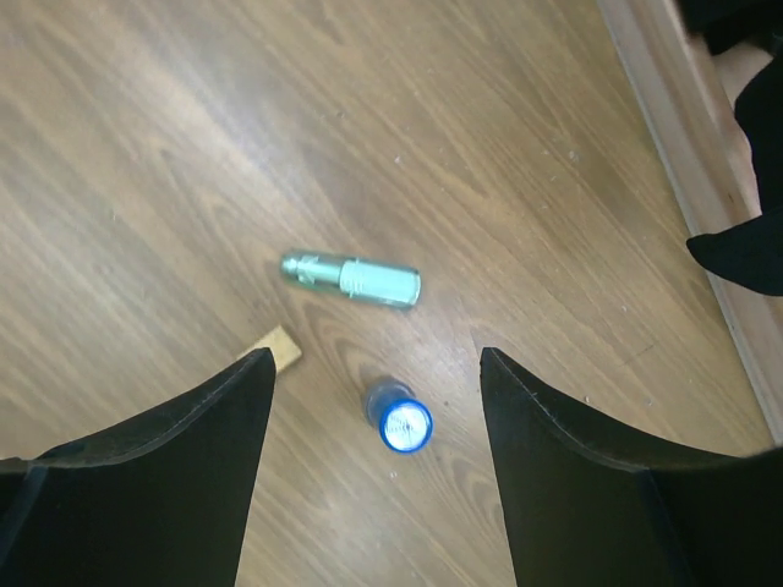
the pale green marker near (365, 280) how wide Probably around 2.4 cm.
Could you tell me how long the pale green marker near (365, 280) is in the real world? I'd put the pale green marker near (365, 280) at 8.6 cm.
